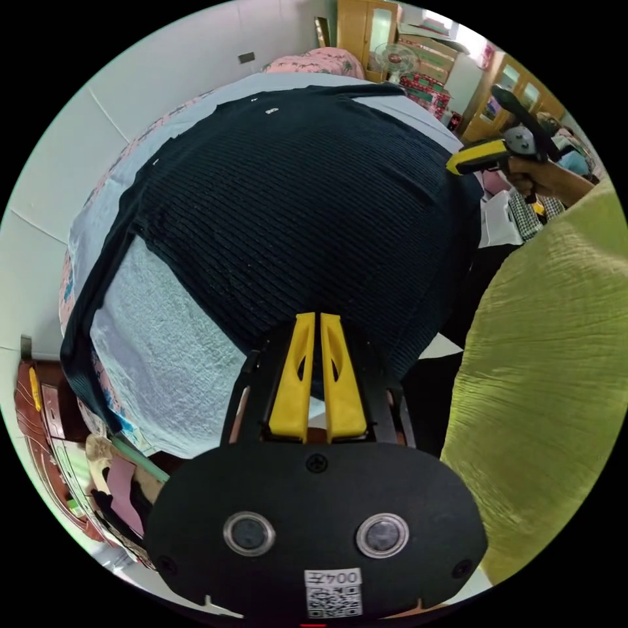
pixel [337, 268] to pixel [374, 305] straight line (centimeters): 6
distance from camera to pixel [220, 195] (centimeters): 21
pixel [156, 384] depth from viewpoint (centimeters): 18
